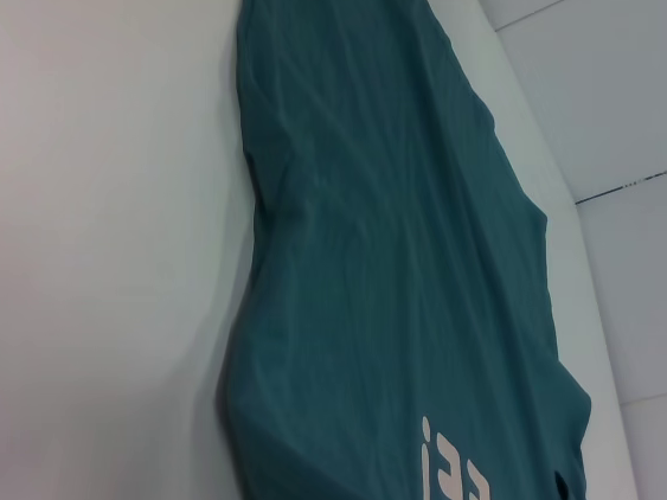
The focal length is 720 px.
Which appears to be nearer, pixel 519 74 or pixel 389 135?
pixel 389 135

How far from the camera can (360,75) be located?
0.46m

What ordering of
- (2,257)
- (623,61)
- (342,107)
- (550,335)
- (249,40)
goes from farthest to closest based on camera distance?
(623,61) → (550,335) → (342,107) → (249,40) → (2,257)

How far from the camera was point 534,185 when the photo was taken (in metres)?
0.93

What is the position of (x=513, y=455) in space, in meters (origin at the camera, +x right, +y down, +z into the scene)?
(0.120, 0.137, 0.480)

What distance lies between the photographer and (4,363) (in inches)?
6.74

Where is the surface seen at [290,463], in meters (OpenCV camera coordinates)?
(-0.014, 0.072, 0.242)

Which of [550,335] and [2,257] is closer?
[2,257]

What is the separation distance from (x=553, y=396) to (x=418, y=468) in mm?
296

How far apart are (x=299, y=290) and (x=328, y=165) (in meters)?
0.10

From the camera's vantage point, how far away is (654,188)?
116.7 centimetres

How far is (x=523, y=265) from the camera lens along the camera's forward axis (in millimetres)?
705

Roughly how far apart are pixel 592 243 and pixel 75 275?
1.10 meters

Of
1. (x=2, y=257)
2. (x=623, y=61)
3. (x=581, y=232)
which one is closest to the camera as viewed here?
(x=2, y=257)

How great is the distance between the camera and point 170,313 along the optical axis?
0.751 ft

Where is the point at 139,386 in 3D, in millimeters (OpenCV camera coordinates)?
(-56, 39, 207)

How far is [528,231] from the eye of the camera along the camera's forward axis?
77.6cm

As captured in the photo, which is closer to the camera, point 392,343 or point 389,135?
point 392,343

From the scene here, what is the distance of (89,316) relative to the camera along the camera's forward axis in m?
0.20

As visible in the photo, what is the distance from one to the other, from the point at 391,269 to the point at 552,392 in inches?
11.12

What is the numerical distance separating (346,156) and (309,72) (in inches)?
1.89

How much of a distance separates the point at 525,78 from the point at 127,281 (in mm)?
939

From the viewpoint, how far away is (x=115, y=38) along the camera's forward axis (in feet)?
0.82
